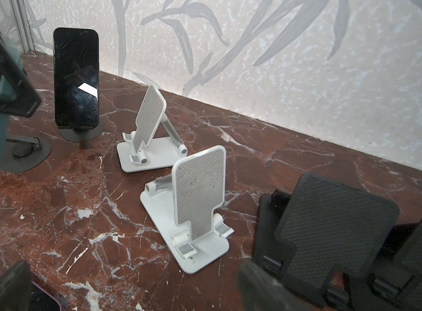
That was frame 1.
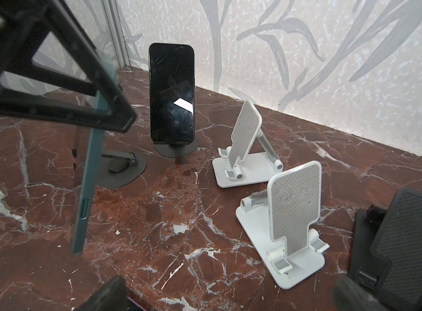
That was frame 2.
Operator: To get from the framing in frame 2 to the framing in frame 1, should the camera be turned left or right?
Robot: right
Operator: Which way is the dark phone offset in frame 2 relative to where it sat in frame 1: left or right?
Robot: right
